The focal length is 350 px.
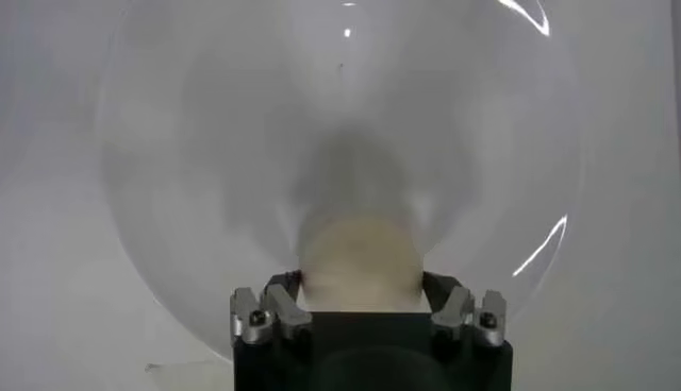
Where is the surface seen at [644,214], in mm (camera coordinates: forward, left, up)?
(284, -246, -14)

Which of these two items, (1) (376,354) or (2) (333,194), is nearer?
(1) (376,354)

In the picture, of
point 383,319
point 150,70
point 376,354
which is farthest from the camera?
point 150,70

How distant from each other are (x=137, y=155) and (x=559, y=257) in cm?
31.3

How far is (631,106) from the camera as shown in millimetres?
280

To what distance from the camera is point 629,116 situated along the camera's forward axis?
280 millimetres

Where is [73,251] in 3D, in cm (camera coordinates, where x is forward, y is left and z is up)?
(22.6, 17.7, -3.6)

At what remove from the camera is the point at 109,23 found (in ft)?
0.742

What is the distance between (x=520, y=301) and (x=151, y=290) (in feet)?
0.877

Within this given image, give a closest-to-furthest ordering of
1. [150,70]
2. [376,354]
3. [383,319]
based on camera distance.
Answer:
[376,354] → [383,319] → [150,70]

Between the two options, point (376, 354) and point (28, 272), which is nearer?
point (376, 354)

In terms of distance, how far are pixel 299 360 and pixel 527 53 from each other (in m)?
0.254

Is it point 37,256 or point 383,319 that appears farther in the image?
point 37,256

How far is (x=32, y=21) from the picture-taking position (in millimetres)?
220

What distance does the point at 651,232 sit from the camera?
285 mm

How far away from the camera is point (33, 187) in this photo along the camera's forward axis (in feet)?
0.728

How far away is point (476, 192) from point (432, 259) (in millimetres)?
59

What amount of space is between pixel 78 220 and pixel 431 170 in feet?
0.793

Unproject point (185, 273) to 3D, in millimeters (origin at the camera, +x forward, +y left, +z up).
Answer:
(230, 105, -51)

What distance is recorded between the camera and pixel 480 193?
25.9cm

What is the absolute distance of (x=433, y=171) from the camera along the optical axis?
0.254m

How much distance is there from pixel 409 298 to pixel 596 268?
175mm

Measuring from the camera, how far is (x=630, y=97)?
279 millimetres
